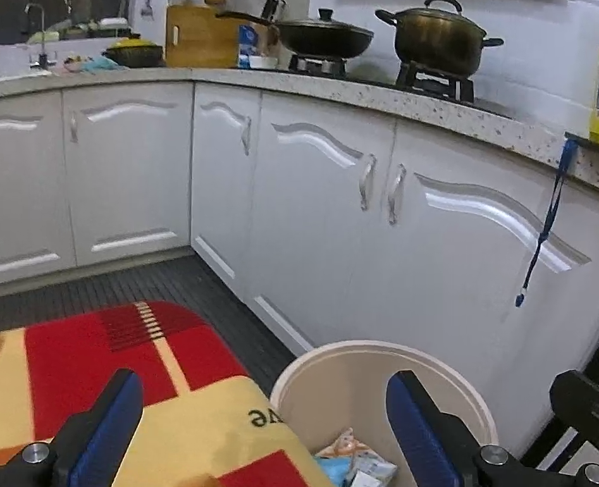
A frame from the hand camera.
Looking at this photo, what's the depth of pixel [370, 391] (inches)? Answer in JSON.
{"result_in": 20.5}
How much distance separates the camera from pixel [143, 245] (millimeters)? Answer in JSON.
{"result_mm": 1425}
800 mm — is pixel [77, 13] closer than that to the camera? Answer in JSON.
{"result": false}
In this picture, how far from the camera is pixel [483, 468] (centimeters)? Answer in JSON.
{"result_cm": 6.9}
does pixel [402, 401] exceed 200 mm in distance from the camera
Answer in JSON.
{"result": false}
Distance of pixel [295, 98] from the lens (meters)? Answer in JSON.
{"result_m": 0.856}
